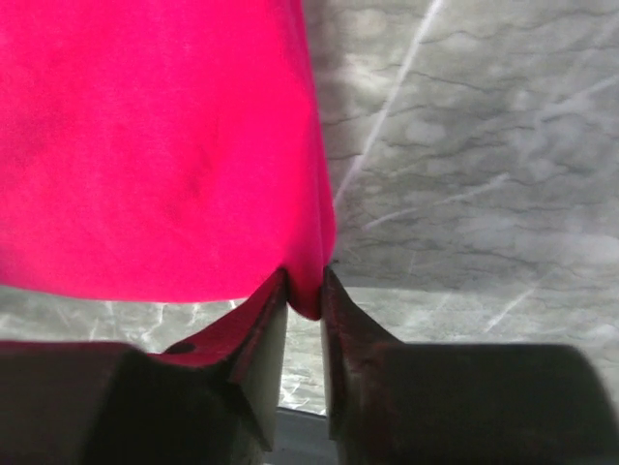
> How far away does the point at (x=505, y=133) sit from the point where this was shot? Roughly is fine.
4 inches.
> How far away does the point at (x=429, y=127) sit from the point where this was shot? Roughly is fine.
4 inches.
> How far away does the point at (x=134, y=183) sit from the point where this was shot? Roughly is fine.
5 inches.
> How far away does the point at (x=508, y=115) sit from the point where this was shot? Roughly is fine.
4 inches.
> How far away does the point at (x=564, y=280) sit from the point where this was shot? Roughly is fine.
5 inches.
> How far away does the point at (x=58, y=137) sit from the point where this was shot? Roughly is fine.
5 inches.
